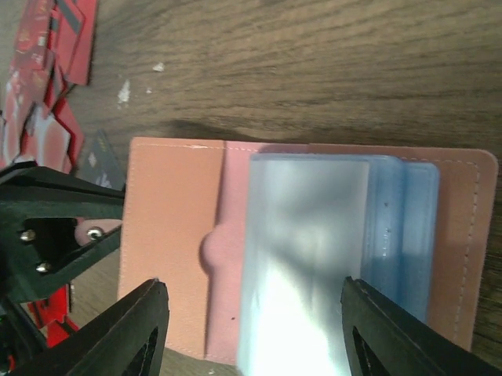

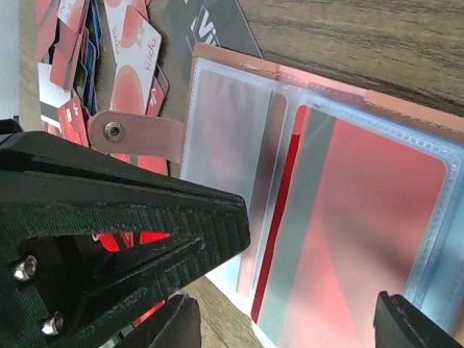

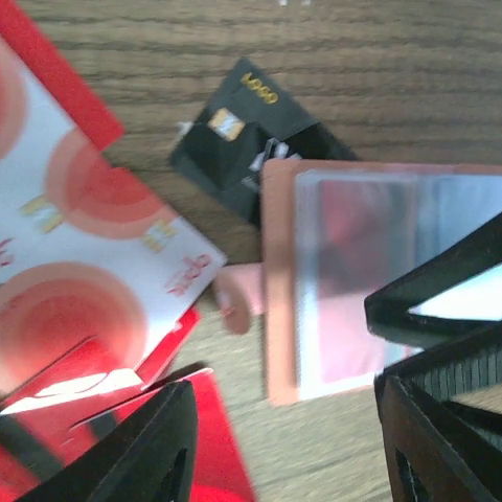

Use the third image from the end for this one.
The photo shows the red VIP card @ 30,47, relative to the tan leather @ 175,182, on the left.
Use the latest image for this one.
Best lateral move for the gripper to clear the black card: right.
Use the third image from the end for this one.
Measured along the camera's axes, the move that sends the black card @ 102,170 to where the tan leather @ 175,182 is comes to 7.8 cm to the right, 1.1 cm down and 8.5 cm back.
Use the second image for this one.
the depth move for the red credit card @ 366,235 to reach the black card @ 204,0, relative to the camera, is farther
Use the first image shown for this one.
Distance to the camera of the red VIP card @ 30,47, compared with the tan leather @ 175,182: farther.
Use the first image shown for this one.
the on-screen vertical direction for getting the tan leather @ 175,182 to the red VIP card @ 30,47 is up
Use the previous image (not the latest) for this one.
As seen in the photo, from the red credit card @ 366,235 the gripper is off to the left.
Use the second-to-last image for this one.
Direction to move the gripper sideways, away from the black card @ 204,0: right.
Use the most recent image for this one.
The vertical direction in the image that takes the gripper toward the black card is up.
